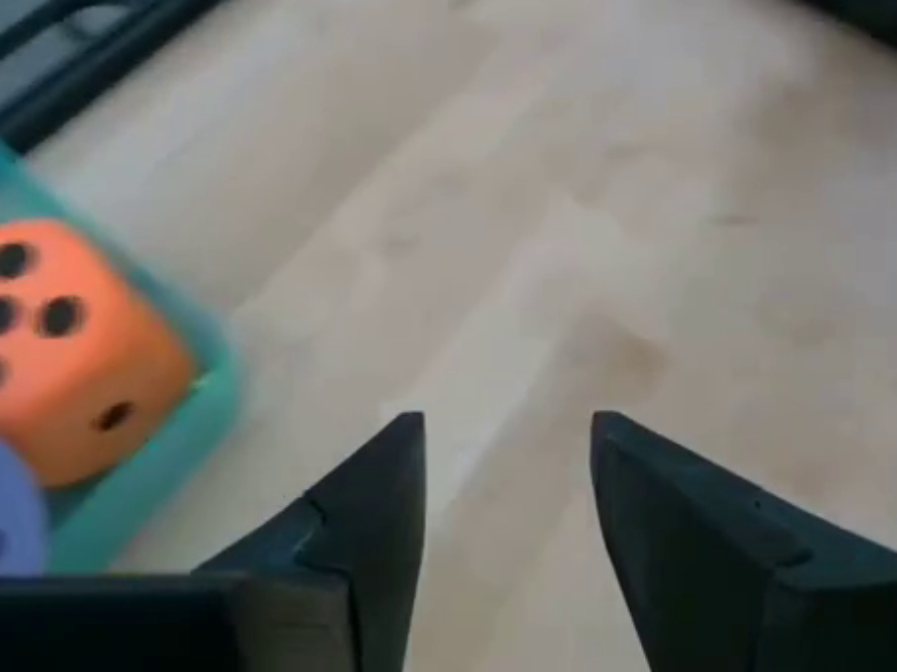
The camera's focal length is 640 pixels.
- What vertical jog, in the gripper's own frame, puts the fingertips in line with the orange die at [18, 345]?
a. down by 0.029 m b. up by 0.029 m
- a
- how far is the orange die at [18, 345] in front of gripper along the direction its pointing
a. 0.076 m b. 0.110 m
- b
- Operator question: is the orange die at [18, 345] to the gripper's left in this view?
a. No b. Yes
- b
